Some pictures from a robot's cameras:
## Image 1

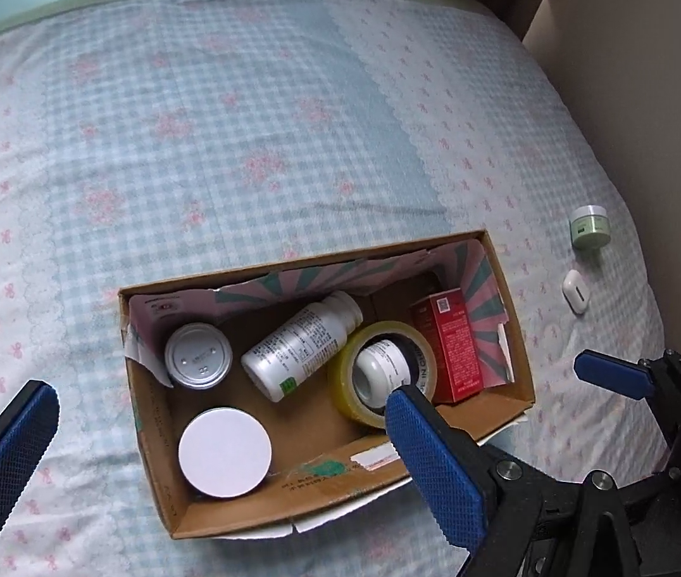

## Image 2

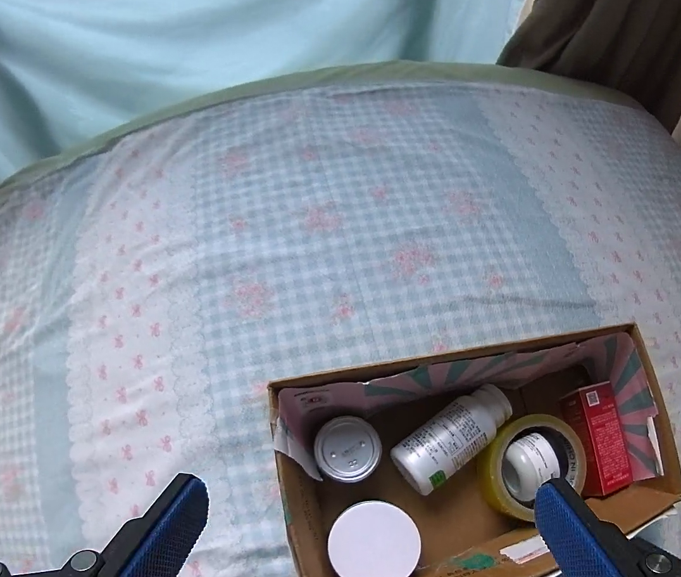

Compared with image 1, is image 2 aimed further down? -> no
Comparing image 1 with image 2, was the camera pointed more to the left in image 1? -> no
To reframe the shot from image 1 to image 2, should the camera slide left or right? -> left
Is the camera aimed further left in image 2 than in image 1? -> yes
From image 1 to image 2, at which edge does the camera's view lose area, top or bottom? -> bottom
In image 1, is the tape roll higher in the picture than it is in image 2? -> yes
